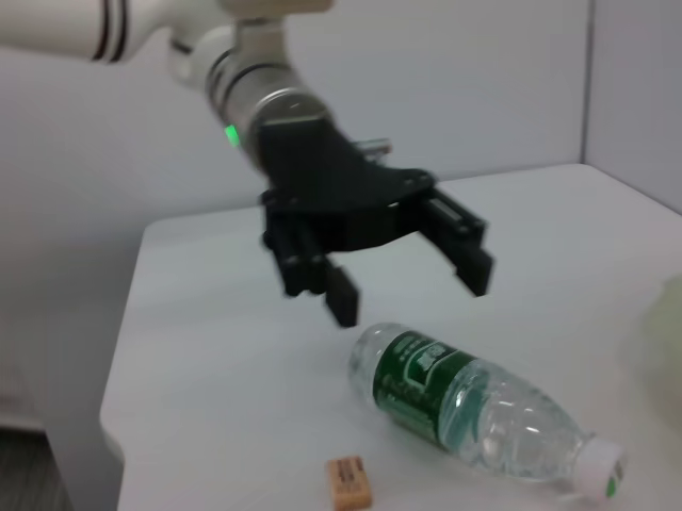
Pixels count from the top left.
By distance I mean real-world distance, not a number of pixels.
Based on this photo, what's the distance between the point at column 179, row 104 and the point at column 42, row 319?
36.2 centimeters
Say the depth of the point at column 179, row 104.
79.4 centimeters
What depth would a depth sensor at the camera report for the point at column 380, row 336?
44.0 centimeters
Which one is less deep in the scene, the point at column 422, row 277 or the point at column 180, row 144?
The point at column 422, row 277
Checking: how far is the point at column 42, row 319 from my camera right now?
89.5 centimeters
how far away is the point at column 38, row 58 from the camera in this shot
74.4 centimeters
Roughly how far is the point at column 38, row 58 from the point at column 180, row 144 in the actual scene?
18.1 centimeters
